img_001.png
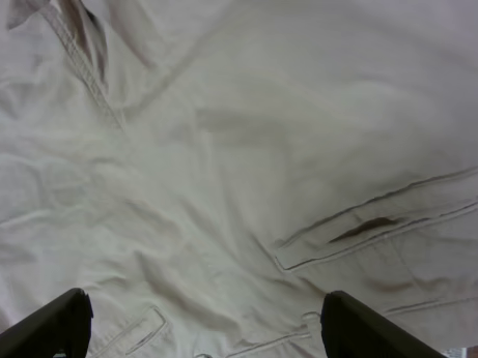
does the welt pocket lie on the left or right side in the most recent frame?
Right
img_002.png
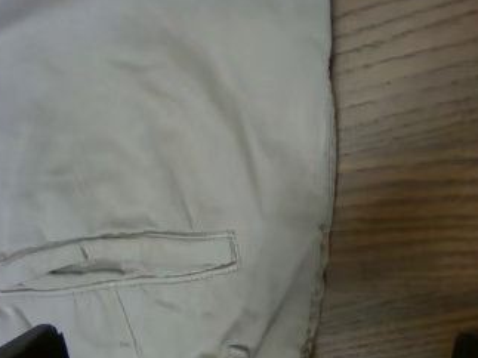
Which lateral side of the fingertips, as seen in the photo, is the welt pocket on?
Left
